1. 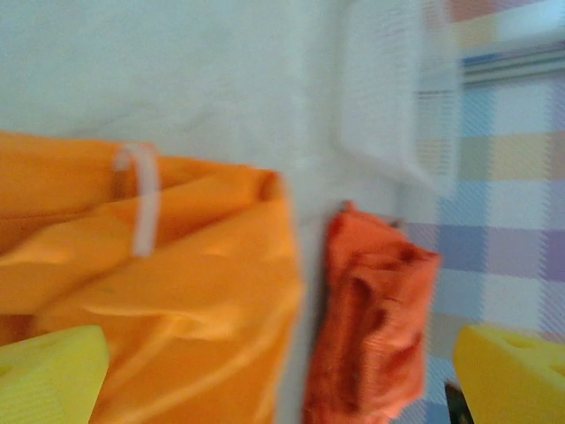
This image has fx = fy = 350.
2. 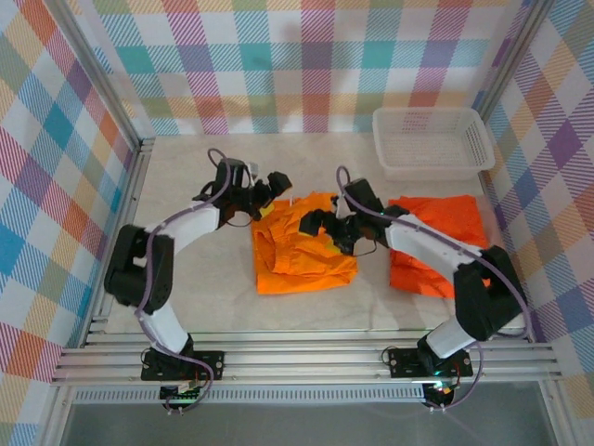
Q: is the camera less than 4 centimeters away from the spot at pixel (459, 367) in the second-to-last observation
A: no
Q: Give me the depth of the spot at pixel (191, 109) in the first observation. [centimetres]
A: 25.4
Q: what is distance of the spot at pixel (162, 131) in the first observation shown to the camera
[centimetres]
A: 23.5
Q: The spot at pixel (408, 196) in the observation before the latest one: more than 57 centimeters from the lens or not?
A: yes
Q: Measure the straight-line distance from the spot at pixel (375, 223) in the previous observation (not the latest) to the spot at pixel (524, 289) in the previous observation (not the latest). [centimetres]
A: 35.1
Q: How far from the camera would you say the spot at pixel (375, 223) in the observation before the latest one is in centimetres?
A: 48.9
